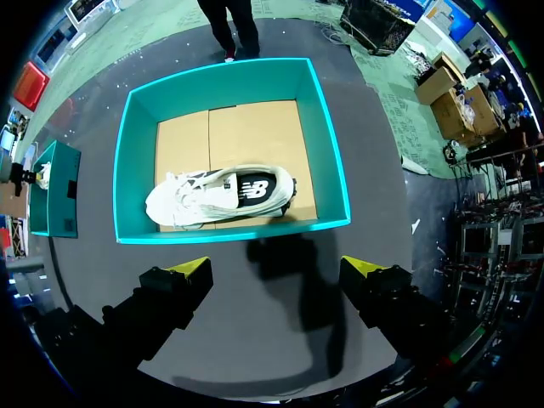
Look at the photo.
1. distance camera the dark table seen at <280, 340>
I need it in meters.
about 0.325 meters
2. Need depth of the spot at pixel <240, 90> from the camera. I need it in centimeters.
about 33.0 centimeters
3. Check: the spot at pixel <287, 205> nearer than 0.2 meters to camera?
no
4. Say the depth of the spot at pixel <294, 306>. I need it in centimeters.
about 34.1 centimeters
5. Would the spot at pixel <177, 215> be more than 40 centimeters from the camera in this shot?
no
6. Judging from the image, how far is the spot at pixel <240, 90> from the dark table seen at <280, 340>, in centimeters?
about 57.2 centimeters
